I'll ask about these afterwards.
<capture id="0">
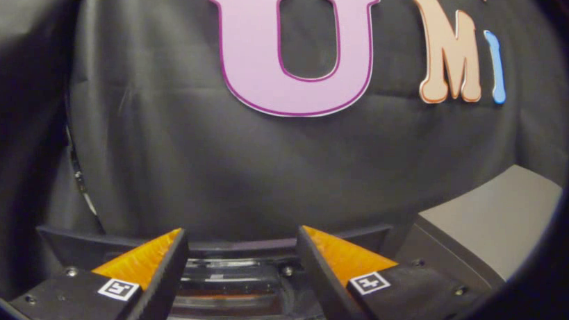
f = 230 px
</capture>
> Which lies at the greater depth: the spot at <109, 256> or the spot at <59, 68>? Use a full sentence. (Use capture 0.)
When the spot at <109, 256> and the spot at <59, 68> are compared by camera distance, the farther is the spot at <59, 68>.
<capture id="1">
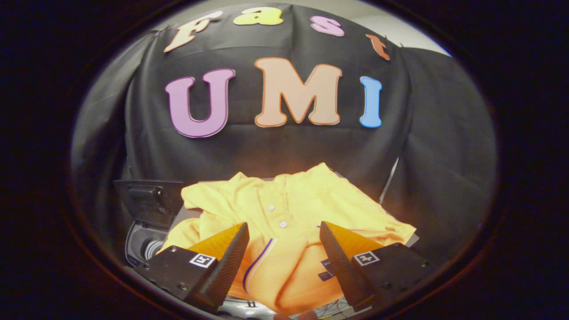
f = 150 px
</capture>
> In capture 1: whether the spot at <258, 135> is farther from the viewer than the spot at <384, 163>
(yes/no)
no
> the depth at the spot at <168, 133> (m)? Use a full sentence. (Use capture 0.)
The range from the camera to the spot at <168, 133> is 0.353 m.
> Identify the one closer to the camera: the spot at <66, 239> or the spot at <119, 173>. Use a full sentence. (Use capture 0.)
Depth-wise, of the spot at <66, 239> and the spot at <119, 173>, the nearer is the spot at <66, 239>.
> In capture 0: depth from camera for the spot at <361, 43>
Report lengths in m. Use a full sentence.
The estimated depth of the spot at <361, 43> from the camera is 0.337 m.
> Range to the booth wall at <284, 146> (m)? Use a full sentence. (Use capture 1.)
The booth wall at <284, 146> is at a depth of 0.562 m.
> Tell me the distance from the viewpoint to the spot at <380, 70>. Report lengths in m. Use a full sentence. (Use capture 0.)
The z-distance from the camera to the spot at <380, 70> is 0.366 m.
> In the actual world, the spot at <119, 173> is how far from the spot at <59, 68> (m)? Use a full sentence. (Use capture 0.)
Measured in 3D, the distance from the spot at <119, 173> to the spot at <59, 68> is 0.228 m.
